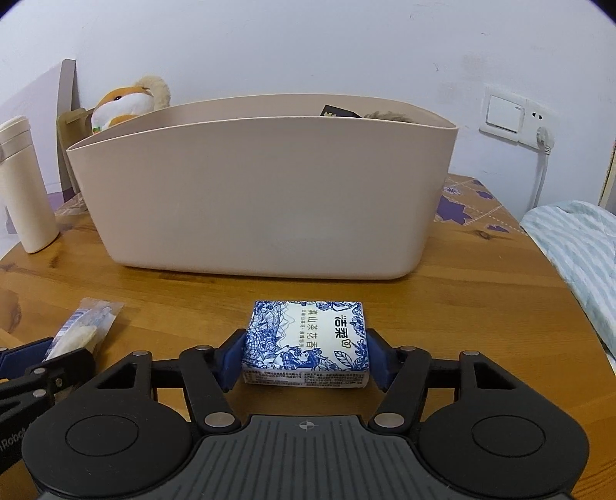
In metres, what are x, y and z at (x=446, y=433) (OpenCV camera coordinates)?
(0.030, 0.035, 0.050)

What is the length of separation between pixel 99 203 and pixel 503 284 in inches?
13.29

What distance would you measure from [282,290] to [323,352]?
0.090 m

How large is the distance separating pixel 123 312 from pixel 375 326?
0.184 m

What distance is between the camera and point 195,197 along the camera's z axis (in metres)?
0.160

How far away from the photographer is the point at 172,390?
0.133 metres

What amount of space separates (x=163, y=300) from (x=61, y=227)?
286 millimetres

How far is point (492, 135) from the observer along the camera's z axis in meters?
0.381

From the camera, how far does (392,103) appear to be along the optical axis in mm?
268

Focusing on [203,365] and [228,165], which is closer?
[203,365]

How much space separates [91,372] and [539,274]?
382 mm

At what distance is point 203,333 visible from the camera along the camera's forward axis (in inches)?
6.89

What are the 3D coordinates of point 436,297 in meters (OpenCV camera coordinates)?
(0.097, 0.021, 0.200)

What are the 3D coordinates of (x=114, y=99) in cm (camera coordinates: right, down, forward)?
(-26.6, -23.7, 28.0)

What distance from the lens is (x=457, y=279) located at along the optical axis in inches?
8.56

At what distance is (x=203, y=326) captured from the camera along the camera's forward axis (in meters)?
0.179

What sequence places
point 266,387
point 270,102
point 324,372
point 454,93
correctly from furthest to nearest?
point 454,93, point 270,102, point 266,387, point 324,372

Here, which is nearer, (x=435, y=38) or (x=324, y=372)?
(x=324, y=372)

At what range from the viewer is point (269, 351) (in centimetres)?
12.5

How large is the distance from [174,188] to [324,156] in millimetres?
90

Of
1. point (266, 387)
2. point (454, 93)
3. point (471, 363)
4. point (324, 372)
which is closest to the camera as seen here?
point (471, 363)

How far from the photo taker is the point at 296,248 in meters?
0.184

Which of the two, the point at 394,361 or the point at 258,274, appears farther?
the point at 258,274
